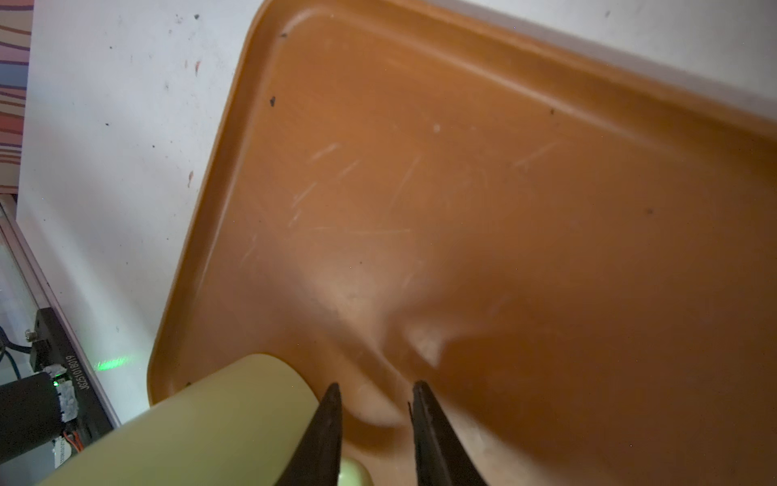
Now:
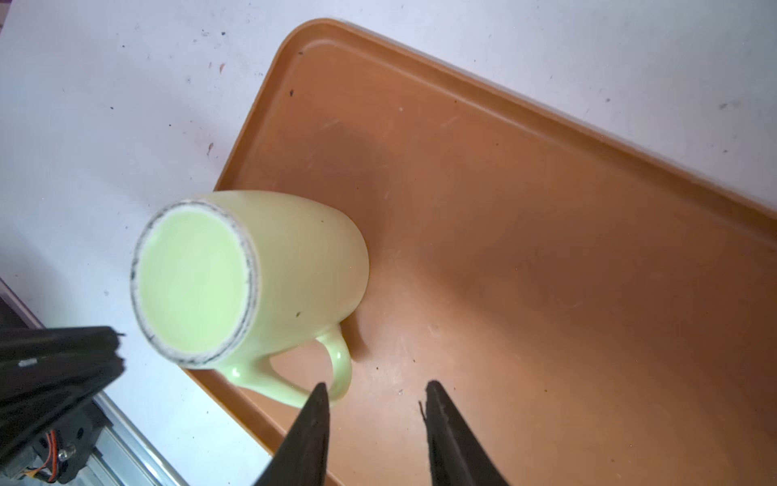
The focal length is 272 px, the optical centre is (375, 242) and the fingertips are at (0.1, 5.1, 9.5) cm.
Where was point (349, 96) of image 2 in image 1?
[351, 104]
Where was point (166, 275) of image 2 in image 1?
out of view
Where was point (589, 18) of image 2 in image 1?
out of view
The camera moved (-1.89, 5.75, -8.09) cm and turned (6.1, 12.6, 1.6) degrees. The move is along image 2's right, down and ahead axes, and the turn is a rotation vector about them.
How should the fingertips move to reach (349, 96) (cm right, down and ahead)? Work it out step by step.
In image 1: (351, 104)
Lens distortion: small
With the camera's turn undone = (351, 104) rotated by (-6.1, -12.6, -1.6) degrees = (288, 135)
Parallax in x = 288 − 349 = -61 px
Pixels from centre = 288 − 375 = -87 px
Depth = (focal length × move right − pixels from centre × move ahead) ÷ parallax = (272 × (-1.89) − (-87) × (-8.09)) ÷ (-61) = (-514.08 − 703.83) ÷ (-61) = -1217.91 ÷ (-61) = 20.0 cm
Right of the camera ≈ -1.9 cm
Down from the camera ≈ -10.0 cm
Offset = (right, down, depth) − fingertips = (-1.9, -10.0, 20.0) − (0.1, 5.1, 9.5) = (-2.0, -15.1, 10.5) cm
Would closing now pinch that exact spot? no
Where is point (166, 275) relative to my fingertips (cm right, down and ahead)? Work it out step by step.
In image 1: out of view, so can't triangulate
Depth ≈ 10.8 cm
Right of the camera = (x − centre x) × depth ÷ focal length = (166 − 375) × 10.8 ÷ 272 = -8.3 cm
Down from the camera = (y − centre y) × depth ÷ focal length = (275 − 242) × 10.8 ÷ 272 = 1.3 cm
Offset = (right, down, depth) − fingertips = (-8.3, 1.3, 10.8) − (0.1, 5.1, 9.5) = (-8.4, -3.8, 1.3) cm
Would closing now pinch that exact spot? no
